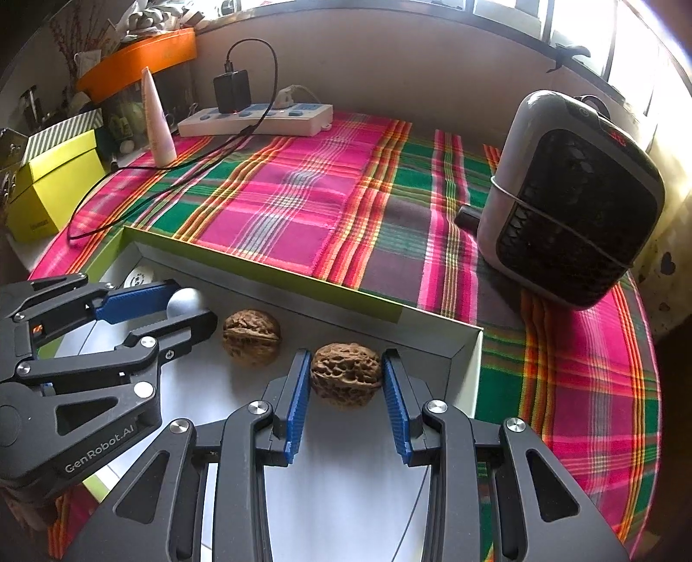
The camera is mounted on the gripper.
Question: how far between the wrinkled walnut seen at column 346, row 374 and the spot at column 482, row 387
Measure in m.
Answer: 0.079 m

Question: how far between the spot at column 428, row 81 and the spot at column 280, row 303
Measure in m.
Answer: 0.418 m

Question: how far between the spot at column 123, row 377 and the spot at column 386, row 354
Measure in m.
Answer: 0.109 m

Question: how far between the spot at column 485, row 123 and the spot at column 541, row 420
Measure in m.
Answer: 0.434 m

Question: camera to the wrinkled walnut seen at column 346, row 374 distance pls
Measure in m.
Answer: 0.104 m

Question: How far away does the spot at column 123, row 377 sit from the point where this was shot? Measure in m.
Answer: 0.070 m

Question: distance from camera to the spot at column 280, row 303? Measure in m.
Answer: 0.141 m

